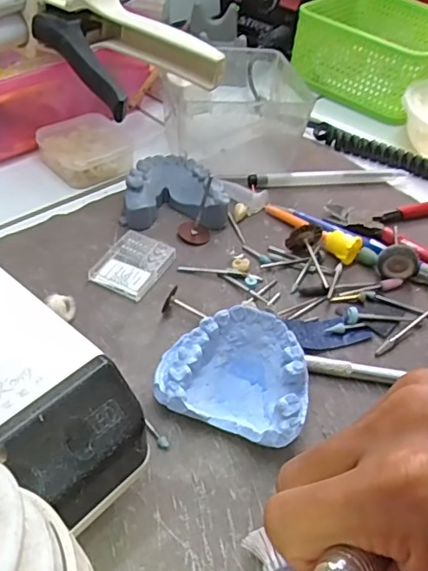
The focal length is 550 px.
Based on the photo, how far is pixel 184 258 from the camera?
1.119ft

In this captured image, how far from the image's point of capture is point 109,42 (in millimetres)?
397

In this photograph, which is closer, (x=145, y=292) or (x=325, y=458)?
(x=325, y=458)

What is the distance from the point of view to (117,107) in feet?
1.071

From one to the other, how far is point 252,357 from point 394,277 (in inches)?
4.91

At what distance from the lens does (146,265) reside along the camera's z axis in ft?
1.072

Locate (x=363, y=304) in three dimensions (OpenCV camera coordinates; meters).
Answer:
(0.089, 0.011, 0.328)

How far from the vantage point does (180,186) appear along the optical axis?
37.4 centimetres

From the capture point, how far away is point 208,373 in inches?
10.43

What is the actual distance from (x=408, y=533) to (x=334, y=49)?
457mm

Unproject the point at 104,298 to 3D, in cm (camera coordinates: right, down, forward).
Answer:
(-6.1, 0.7, 31.0)

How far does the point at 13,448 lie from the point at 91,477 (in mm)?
30

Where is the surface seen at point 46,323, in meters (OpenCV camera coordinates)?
(-0.063, 0.014, 0.209)

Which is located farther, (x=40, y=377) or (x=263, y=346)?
(x=263, y=346)

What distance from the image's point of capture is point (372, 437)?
16.4 centimetres

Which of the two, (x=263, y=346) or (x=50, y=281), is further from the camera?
(x=50, y=281)

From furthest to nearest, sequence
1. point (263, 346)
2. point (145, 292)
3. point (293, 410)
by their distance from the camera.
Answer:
point (145, 292)
point (263, 346)
point (293, 410)

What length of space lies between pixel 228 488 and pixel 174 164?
22.4 centimetres

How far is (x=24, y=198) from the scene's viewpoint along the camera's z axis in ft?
1.227

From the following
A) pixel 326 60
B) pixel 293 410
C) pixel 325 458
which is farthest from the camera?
pixel 326 60

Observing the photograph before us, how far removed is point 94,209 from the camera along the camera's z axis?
366 mm

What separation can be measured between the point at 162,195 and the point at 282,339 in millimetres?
156

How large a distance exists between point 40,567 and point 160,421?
0.545 ft
